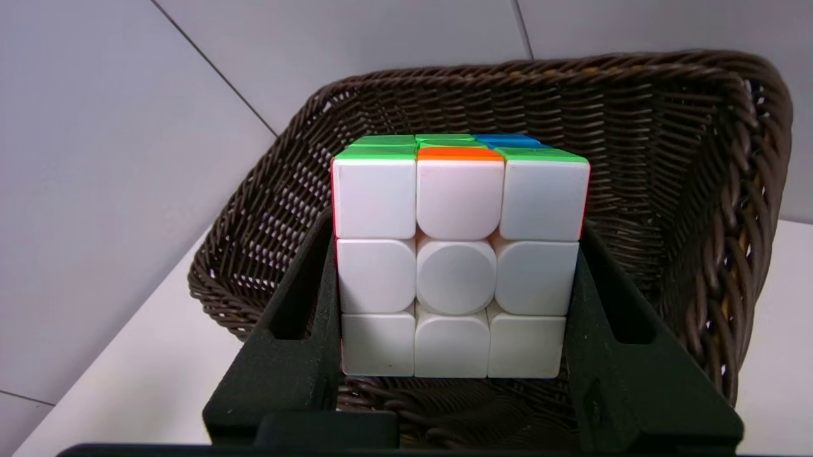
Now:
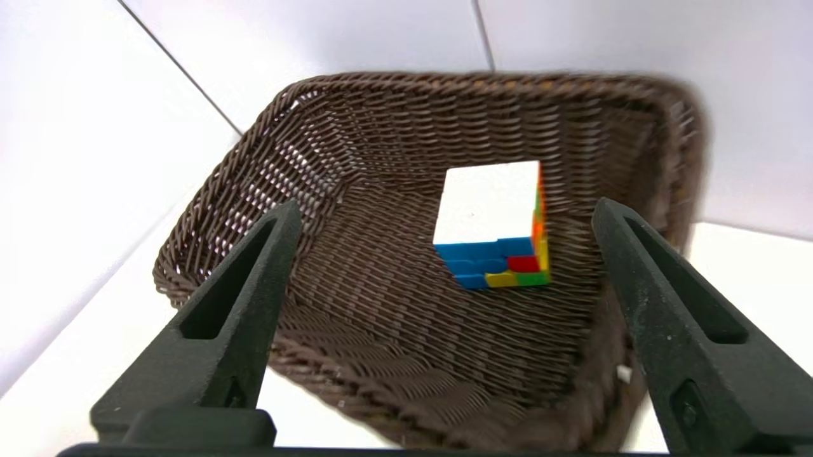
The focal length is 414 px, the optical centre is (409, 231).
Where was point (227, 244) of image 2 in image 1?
[261, 248]
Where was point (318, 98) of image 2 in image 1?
[350, 99]
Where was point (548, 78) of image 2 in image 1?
[591, 63]
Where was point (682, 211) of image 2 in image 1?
[754, 205]
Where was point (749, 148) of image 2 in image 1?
out of view
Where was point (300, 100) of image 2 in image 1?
[332, 102]
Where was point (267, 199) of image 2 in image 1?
[300, 203]
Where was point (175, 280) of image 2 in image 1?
[208, 285]
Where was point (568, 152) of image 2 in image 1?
[615, 144]
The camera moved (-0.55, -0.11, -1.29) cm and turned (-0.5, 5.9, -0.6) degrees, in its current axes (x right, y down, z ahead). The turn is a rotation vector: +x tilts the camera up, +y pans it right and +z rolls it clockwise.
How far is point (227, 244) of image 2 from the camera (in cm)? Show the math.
Match in image 1: (261, 248)
Lens distortion: small
With the camera's turn undone = (261, 248) rotated by (0.5, -5.9, 0.6) degrees = (211, 243)
Shift in x = 211 − 227 = -16 px
Pixels from centre = 211 − 409 = -198 px
Depth = (focal length × move right − pixels from centre × move ahead) / shift = (414 × (-0.55) − (-198) × (-1.29)) / (-16) = (-227.7 − 255.42) / (-16) = -483.12 / (-16) = 30.2 cm
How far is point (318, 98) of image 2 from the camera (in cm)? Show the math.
Match in image 1: (350, 99)
Lens distortion: small
With the camera's turn undone = (350, 99) rotated by (0.5, -5.9, 0.6) degrees = (307, 91)
Shift in x = 307 − 318 = -11 px
Pixels from centre = 307 − 409 = -102 px
Depth = (focal length × move right − pixels from centre × move ahead) / shift = (414 × (-0.55) − (-102) × (-1.29)) / (-11) = (-227.7 − 131.58) / (-11) = -359.28 / (-11) = 32.7 cm
